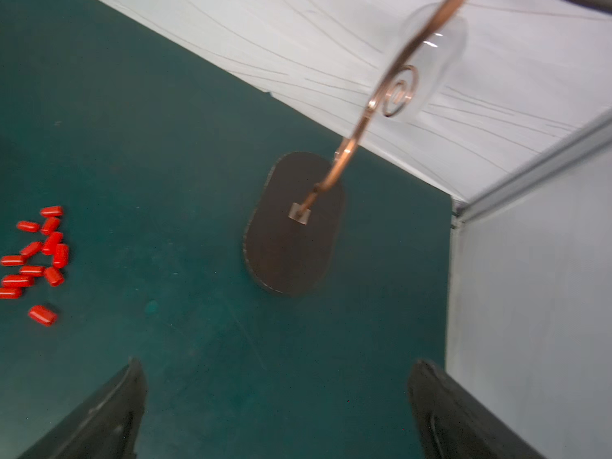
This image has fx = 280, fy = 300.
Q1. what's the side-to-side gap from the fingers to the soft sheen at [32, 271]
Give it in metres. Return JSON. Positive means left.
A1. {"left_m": 0.270}

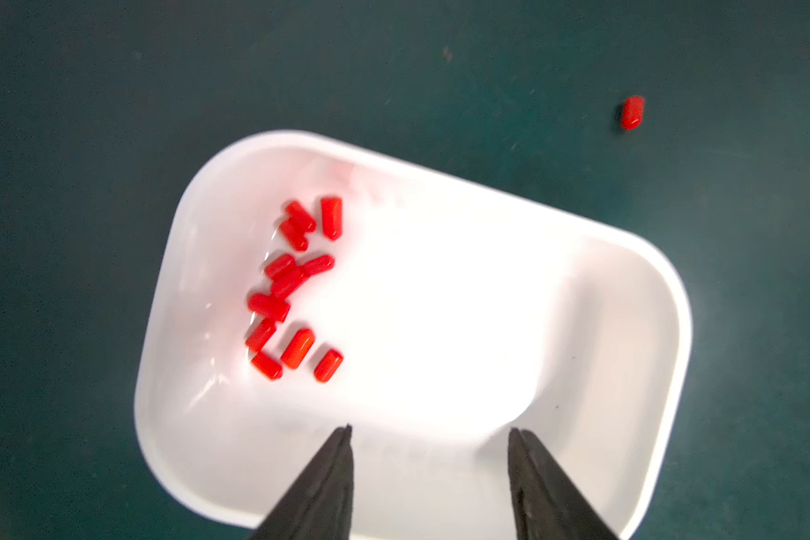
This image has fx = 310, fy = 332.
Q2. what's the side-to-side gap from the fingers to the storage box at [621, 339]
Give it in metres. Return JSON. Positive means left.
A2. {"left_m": -0.115}

